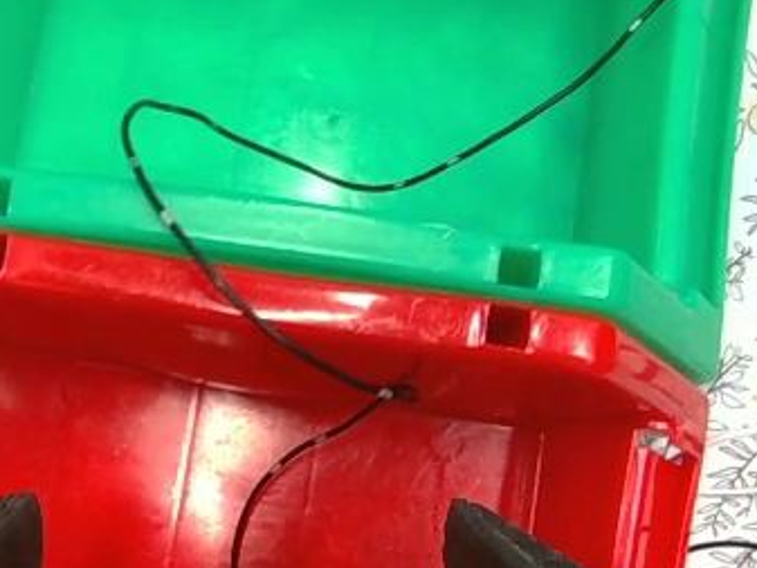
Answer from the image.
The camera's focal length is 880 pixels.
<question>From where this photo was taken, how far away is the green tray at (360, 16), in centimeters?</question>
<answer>Approx. 22.9 cm.</answer>
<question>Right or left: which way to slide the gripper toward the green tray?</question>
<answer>Right.</answer>
